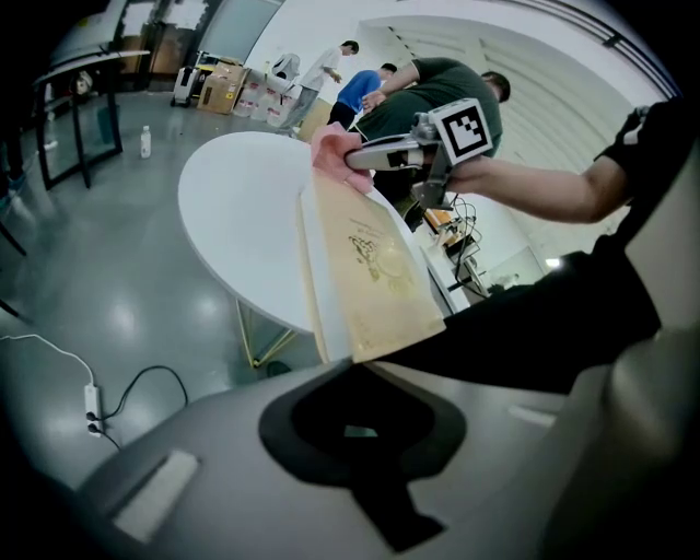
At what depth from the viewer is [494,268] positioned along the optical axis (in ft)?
15.698

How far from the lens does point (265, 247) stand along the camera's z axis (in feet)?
0.523

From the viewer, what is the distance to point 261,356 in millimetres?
682

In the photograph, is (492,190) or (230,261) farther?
(492,190)

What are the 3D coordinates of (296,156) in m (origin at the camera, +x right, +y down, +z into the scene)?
(-0.128, -0.272, 0.305)

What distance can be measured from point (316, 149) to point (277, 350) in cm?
84.9

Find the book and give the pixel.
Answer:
(378, 273)

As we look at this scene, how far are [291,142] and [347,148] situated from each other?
25.1cm

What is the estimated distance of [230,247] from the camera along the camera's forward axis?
0.437 feet

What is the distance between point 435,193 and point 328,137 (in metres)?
0.179

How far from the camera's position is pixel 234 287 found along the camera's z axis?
0.121m

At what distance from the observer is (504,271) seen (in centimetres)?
462.6

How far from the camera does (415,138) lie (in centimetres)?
18.0

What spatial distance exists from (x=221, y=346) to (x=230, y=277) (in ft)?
2.411

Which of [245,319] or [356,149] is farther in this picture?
[245,319]

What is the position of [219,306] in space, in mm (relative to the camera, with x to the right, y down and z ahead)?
(-653, 133, 658)

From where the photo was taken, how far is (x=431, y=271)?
1.053 m

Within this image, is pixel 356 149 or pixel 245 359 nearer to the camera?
pixel 356 149
